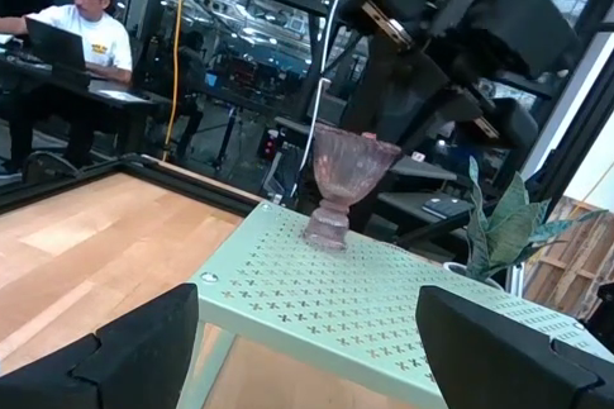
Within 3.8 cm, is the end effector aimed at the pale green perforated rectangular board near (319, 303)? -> no
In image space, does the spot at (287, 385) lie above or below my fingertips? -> below
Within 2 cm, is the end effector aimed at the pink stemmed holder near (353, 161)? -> no
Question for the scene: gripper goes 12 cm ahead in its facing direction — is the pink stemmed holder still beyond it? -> yes
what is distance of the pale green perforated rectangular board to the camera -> roughly 23.9 cm
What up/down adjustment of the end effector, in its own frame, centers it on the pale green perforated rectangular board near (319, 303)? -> 6.6 cm down
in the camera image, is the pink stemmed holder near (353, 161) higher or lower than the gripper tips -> higher
